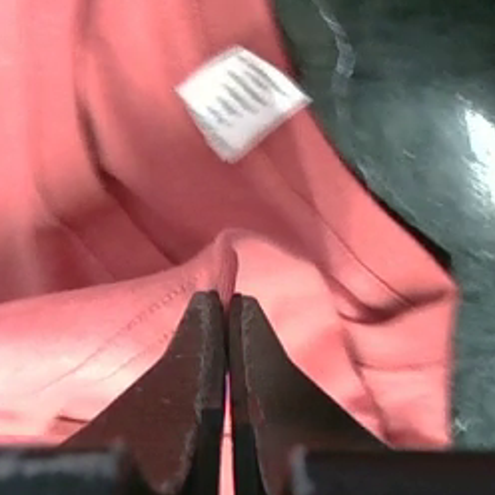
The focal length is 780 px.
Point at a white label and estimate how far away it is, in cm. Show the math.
Location: (240, 100)
Edge pixels: (200, 128), (275, 68)
Span in pixels = √((275 − 200)² + (128 − 68)²) = 96 px
Actual span ≈ 3.0 cm
Distance = focal length × actual span ÷ span in pixels = 780 × 3.0 ÷ 96 = 24.4 cm
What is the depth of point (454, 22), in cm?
21.3
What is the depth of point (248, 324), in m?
0.126
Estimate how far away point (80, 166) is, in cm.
25.4
